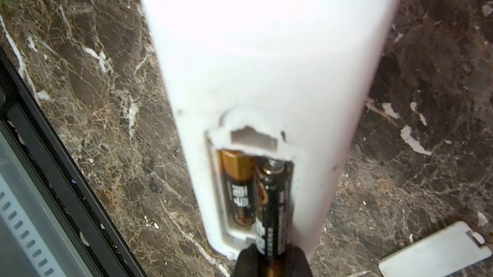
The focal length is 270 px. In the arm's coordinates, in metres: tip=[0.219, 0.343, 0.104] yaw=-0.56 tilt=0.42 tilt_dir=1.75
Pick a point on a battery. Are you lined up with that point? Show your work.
Battery: pixel (272, 268)
Where the gripper would land: (265, 263)
Offset right in the picture ≈ 0.005 m
Offset up in the picture ≈ 0.004 m
Picture right, in the arm's axes = (cos(yaw), sin(yaw)) = (cos(-0.56), sin(-0.56)) = (0.847, -0.531)
Picture up, in the arm's axes = (-sin(yaw), cos(yaw)) = (0.531, 0.847)
Move = offset right × picture right + offset up × picture up = 0.005 × (0.847, -0.531) + 0.004 × (0.531, 0.847) = (0.006, 0.001) m
Target = tip + move = (0.219, 0.343) + (0.006, 0.001) = (0.225, 0.344) m
Distance to move = √(0.006² + 0.001²) = 0.006 m
Lined up (within 0.02 m)? 0.006 < 0.02, so yes
